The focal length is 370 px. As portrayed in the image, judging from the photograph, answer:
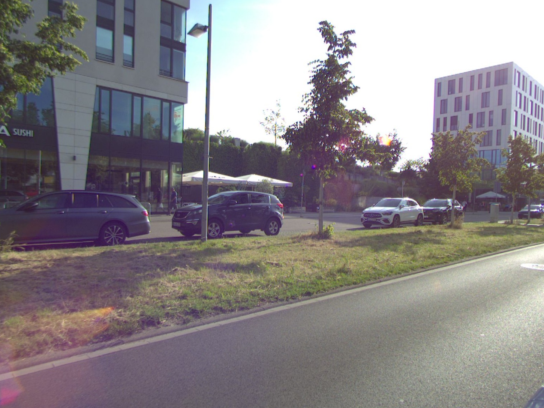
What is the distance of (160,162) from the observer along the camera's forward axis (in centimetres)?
2324

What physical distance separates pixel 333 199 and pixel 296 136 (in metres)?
23.3

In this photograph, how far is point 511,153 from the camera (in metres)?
26.3

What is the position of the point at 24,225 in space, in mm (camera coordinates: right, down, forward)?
(-5835, 486, 8519)

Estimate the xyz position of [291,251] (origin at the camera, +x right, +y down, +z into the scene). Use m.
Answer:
(0.50, 1.17, 9.68)

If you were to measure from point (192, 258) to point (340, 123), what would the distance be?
587cm

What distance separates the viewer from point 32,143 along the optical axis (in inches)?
708

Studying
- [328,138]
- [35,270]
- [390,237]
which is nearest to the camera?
[35,270]

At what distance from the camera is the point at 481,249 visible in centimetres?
1157

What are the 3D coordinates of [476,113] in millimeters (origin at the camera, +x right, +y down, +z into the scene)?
(37982, -16190, 71022)

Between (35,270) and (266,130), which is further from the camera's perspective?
(266,130)

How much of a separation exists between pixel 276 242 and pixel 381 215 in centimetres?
1008

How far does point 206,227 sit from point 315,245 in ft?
10.5

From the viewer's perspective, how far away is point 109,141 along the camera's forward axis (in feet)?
67.7

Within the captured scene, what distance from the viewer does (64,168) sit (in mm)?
18939

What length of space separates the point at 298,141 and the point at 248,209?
9.47ft

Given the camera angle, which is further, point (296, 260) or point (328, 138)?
point (328, 138)

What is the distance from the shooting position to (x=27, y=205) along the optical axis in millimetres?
8531

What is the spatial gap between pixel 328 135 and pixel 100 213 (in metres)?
7.05

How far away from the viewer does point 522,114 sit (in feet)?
229

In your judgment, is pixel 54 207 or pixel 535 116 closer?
pixel 54 207

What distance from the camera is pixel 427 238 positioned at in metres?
13.3

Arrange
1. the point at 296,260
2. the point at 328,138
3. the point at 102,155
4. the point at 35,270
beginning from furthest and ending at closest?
the point at 102,155, the point at 328,138, the point at 296,260, the point at 35,270
